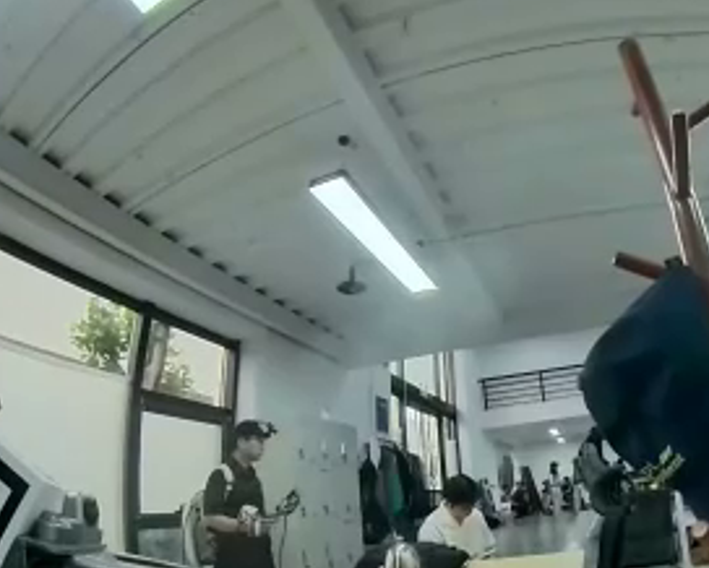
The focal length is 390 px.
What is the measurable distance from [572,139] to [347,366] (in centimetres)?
315.6

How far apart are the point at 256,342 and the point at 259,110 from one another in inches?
79.76

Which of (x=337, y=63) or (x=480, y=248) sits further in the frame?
(x=480, y=248)

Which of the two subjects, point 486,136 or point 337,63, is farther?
point 486,136

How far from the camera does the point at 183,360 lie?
3.311 metres

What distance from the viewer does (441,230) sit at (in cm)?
249.9

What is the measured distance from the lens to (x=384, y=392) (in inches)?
197.30

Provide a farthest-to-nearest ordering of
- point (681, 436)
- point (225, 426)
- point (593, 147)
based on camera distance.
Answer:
point (225, 426), point (593, 147), point (681, 436)

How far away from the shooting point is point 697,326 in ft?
0.801

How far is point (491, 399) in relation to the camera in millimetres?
4936

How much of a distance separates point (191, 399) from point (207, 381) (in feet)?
0.719

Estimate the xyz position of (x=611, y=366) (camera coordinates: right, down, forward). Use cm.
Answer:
(21.1, 6.3, 27.8)

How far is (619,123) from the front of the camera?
174.0 centimetres

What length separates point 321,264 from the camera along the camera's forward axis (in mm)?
3243

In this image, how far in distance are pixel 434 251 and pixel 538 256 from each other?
32.17 inches

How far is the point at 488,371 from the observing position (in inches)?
201.46

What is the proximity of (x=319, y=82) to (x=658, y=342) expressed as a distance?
6.414 ft

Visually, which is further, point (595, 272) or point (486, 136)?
point (595, 272)

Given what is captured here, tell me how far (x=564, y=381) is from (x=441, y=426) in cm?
178.5

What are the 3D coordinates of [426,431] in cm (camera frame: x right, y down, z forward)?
(84.4, 190.9, 496.5)

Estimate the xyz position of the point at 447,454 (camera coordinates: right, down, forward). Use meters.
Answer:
(1.107, 2.254, 4.892)

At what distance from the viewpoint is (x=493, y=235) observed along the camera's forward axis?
274.1 centimetres

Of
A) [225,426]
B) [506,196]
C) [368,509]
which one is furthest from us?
[368,509]
